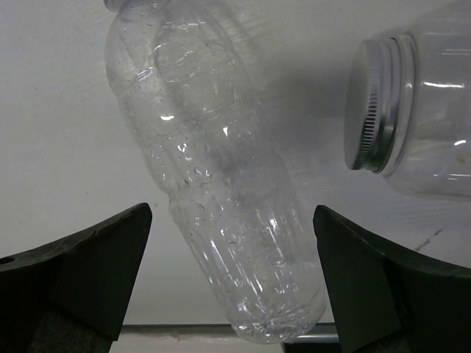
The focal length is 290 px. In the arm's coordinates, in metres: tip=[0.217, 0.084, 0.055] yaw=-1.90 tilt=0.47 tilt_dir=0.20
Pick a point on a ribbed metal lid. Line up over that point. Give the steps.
Ribbed metal lid: pixel (366, 107)
Spot straight below the gripper: (244, 185)
Error right in the picture ≈ 0.053 m
Error up in the picture ≈ 0.060 m
Picture right, in the arm's axes = (cos(yaw), sin(yaw)) = (cos(-1.90), sin(-1.90)) = (-0.323, -0.946)
Picture up, in the arm's axes = (-sin(yaw), cos(yaw)) = (0.946, -0.323)
Move = error right · picture right + error up · picture up = 0.053 · (-0.323, -0.946) + 0.060 · (0.946, -0.323) = (0.040, -0.070) m
Target = tip + move = (0.217, 0.084) + (0.040, -0.070) = (0.257, 0.014) m
Length of the move = √(0.040² + (-0.070)²) = 0.081 m
Lined up already (within 0.02 m)? 0.081 ≥ 0.02, so no
